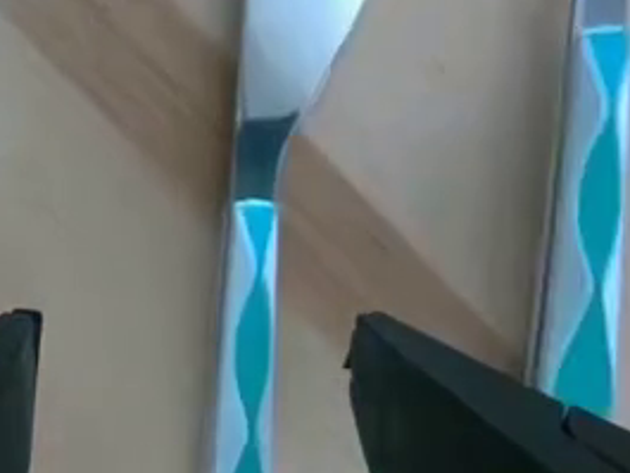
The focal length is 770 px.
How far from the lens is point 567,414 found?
80 mm

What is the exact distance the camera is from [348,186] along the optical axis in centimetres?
11.9

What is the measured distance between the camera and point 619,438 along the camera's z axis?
7.6 cm

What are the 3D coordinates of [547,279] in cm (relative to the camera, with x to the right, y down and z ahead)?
(3.3, 0.6, 12.4)

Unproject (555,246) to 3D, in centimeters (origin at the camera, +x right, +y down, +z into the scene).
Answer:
(3.4, 0.1, 12.2)

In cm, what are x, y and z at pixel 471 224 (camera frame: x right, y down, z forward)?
(2.2, -0.2, 12.3)

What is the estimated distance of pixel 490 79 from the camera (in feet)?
0.388

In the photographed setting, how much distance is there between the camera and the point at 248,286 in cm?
11.8

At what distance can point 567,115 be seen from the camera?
4.69 inches

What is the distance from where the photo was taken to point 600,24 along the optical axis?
117 millimetres

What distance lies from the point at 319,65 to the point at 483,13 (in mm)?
24

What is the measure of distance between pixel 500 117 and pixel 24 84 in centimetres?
7.0

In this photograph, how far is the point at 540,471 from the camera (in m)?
0.069

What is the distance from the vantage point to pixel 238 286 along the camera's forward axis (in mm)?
118

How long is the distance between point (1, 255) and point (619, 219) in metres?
0.090

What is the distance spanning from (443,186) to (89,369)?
0.061 meters

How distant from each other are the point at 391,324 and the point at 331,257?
0.80 inches

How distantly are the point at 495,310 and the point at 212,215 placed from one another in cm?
4.6
